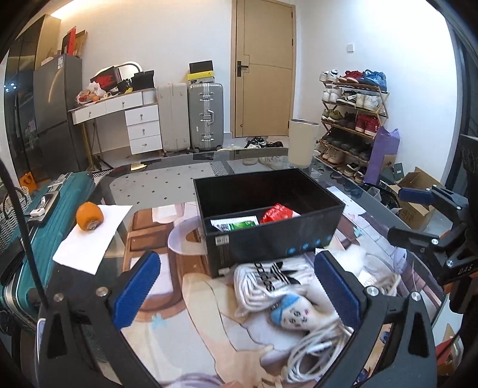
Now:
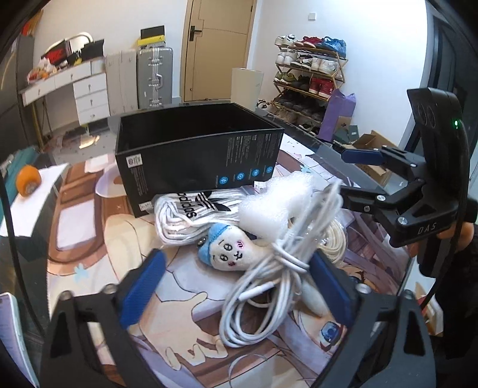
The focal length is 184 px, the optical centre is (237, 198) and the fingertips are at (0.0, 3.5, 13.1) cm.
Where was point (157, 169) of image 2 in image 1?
[239, 246]
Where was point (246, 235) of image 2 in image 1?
[311, 304]
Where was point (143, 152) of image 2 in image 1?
[231, 234]
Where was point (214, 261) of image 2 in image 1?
[284, 322]
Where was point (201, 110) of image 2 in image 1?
[270, 178]
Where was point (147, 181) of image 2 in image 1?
[230, 254]
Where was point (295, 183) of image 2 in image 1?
[353, 259]
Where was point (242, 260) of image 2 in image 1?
[306, 323]
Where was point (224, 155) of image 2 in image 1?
[296, 232]
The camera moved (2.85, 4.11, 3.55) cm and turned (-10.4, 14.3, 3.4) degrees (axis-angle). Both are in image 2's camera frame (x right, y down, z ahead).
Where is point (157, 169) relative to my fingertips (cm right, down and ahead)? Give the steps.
Match in image 1: (239, 246)
Lens distortion: too large to triangulate
Estimated depth ≈ 14.8 cm
Right of the camera ≈ -7.0 cm
Down from the camera ≈ -2.5 cm
From the fingertips = (right, down, depth) − fingertips = (-7.0, -2.5, 14.8) − (0.0, 3.5, 13.1) = (-7.0, -6.0, 1.7) cm
Would closing now pinch that exact spot? no
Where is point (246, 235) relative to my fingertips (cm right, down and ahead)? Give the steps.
Match in image 1: (311, 304)
Lens distortion: too large to triangulate
Estimated depth ≈ 13.4 cm
Right of the camera = (x − centre x) × depth / focal length = (246 − 237) × 13.4 / 184 = 0.7 cm
Down from the camera = (y − centre y) × depth / focal length = (235 − 198) × 13.4 / 184 = 2.7 cm
From the fingertips = (right, down, depth) − fingertips = (0.7, 2.7, 13.4) − (0.0, 3.5, 13.1) = (0.7, -0.8, 0.3) cm
Would closing now pinch that exact spot? maybe
